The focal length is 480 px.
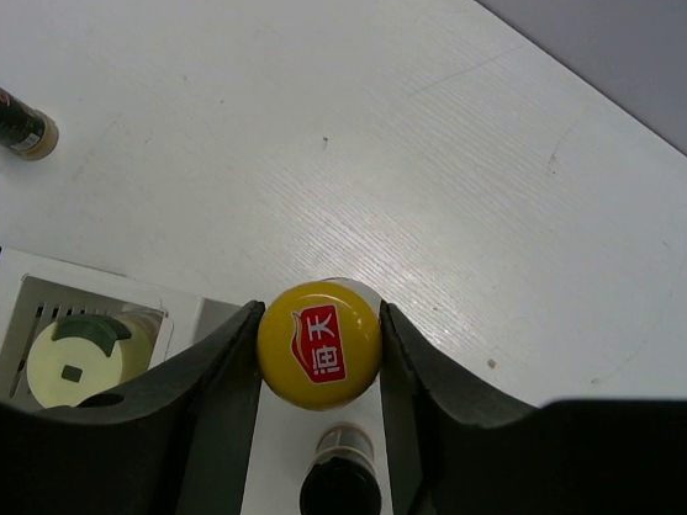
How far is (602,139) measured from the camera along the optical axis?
1.205 ft

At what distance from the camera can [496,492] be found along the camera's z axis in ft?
0.14

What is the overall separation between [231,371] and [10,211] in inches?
14.55

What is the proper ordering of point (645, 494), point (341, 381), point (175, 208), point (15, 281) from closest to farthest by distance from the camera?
point (645, 494) → point (341, 381) → point (15, 281) → point (175, 208)

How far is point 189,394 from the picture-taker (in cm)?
7.8

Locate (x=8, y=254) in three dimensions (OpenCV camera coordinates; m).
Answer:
(-0.166, -0.002, 0.236)

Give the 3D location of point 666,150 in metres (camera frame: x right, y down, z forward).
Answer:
(0.246, -0.081, 0.365)

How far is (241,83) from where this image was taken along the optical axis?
38.4 centimetres

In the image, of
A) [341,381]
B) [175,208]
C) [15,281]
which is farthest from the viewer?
[175,208]

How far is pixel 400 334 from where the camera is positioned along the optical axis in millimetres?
113

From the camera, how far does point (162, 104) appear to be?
0.38 m

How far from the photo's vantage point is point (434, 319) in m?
0.35

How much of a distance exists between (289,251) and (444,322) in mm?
125

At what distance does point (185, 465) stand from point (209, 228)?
31.2 cm

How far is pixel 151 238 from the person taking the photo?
367 millimetres

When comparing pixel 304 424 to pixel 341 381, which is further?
pixel 304 424

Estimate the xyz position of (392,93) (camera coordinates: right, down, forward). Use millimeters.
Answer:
(39, -129, 379)

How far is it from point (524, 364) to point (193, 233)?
26.3 centimetres

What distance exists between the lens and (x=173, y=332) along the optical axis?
0.23 meters

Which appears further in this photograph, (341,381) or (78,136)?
(78,136)

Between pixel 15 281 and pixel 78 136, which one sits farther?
pixel 78 136

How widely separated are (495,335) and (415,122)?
17.2cm

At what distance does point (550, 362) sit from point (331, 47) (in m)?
0.29
